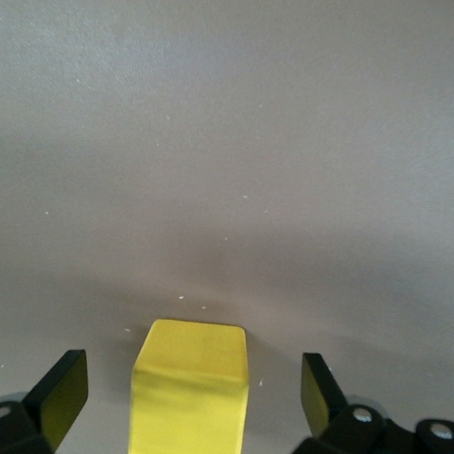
Can you tell me the distance from the gripper's fingers to the yellow block? 1.1 cm in a straight line.
